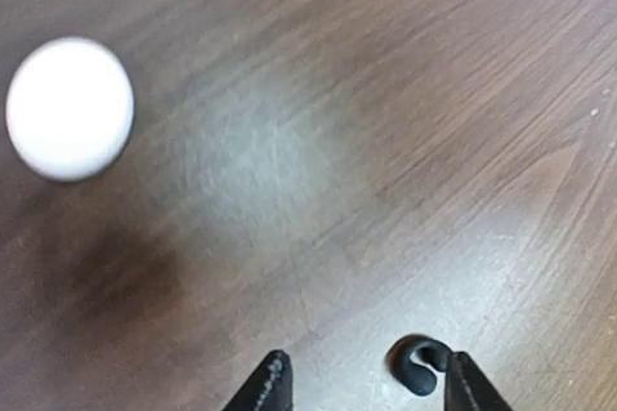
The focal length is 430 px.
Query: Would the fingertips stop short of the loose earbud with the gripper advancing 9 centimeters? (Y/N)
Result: N.
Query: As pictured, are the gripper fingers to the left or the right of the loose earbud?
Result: Left.
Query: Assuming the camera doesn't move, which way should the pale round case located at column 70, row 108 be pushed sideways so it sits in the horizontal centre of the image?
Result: Right.
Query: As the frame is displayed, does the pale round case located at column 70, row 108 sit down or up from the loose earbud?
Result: Up.
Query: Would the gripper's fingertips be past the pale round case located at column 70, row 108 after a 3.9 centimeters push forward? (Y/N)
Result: N.
